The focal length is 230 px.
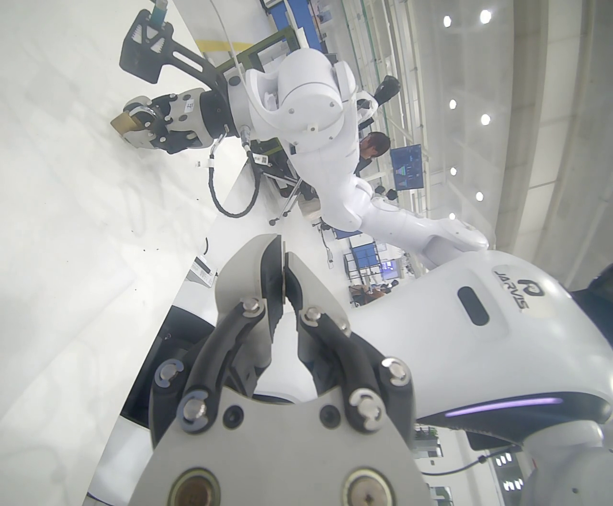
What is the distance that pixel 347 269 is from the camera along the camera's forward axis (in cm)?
519.2

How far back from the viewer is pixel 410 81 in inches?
176.18

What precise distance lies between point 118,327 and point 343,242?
526.9 centimetres

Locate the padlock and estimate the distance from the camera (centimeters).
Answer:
(122, 122), 29.2 centimeters

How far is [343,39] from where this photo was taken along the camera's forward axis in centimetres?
433.2

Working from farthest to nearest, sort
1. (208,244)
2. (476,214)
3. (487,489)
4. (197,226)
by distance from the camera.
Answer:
(476,214) > (487,489) > (208,244) > (197,226)

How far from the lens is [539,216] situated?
4.04m

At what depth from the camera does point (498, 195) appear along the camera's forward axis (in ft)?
15.07

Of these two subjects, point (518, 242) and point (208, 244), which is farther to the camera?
point (518, 242)

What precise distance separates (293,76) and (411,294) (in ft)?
1.28

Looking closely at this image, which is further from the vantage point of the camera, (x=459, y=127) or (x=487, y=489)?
(x=459, y=127)

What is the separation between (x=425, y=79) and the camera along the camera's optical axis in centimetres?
443.2

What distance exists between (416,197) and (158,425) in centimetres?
630.4

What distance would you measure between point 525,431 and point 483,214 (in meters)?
6.31

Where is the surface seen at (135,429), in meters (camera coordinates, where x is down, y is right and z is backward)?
(0.368, -0.325, -0.454)

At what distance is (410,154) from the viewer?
4919 millimetres

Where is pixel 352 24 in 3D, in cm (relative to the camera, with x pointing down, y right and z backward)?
(-445.4, 120.8, -413.0)

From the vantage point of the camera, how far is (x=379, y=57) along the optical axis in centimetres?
444.7

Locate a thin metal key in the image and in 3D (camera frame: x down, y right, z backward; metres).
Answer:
[285,269], at (0.007, -0.002, -0.119)
